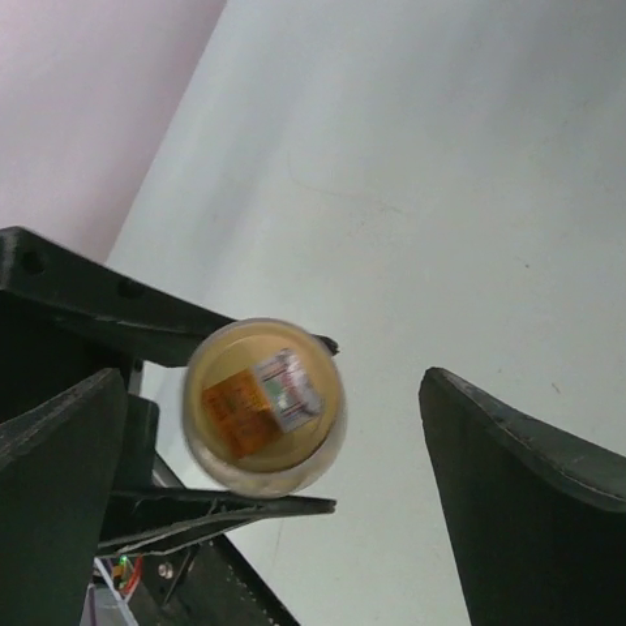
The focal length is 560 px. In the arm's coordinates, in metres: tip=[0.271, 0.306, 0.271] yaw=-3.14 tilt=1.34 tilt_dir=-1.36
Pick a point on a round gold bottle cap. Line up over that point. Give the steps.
Round gold bottle cap: at (264, 416)
Where the gripper would land: (272, 379)
Offset right in the picture ≈ -0.001 m
Offset up in the picture ≈ -0.011 m
Picture right, in the arm's axes = (cos(yaw), sin(yaw)) = (cos(-3.14), sin(-3.14)) = (-1.000, -0.002)
Picture up, in the arm's axes = (-sin(yaw), cos(yaw)) = (0.002, -1.000)
Move = offset right × picture right + offset up × picture up = -0.001 × (-1.000, -0.002) + (-0.011) × (0.002, -1.000) = (0.001, 0.011) m
New position = tip + move = (0.271, 0.306) + (0.001, 0.011) = (0.272, 0.317) m
Length of the move = √(0.001² + 0.011²) = 0.011 m
Lined up before moving (within 0.02 m)? 0.011 < 0.02, so yes
